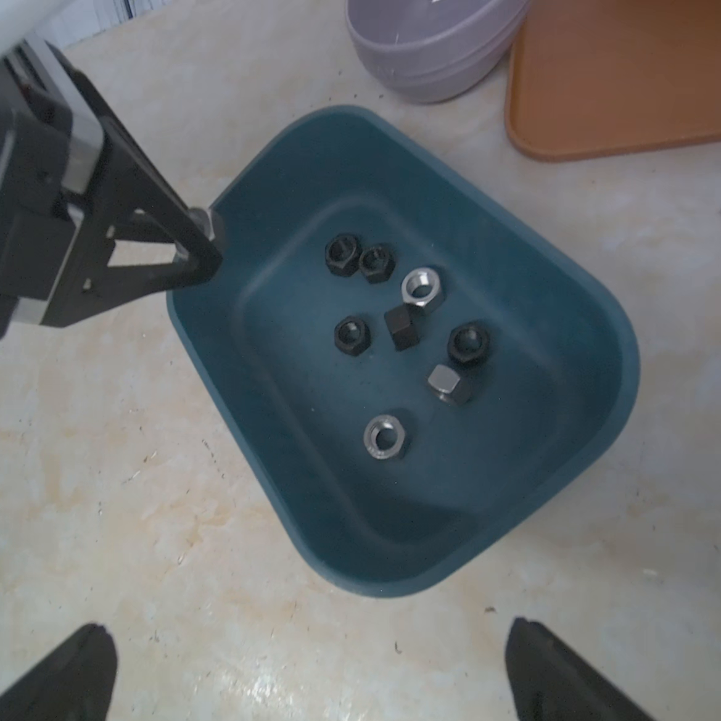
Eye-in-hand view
(1) Could you estimate how far the black nut at [342, 253] is from the fingertips of the gripper in cm?
Solution: 24.0 cm
(2) Should the jaws be shifted right to match up with the silver nut at [420, 284]? Write 1 for yes and 0 for no.
Solution: 1
(3) How far past the fingertips, in the pointing direction, is the silver nut at [420, 284] in cm?
Solution: 19.9 cm
(4) in gripper-cam coordinates, is the silver nut at [420, 284] an up move or a down move?
Solution: up
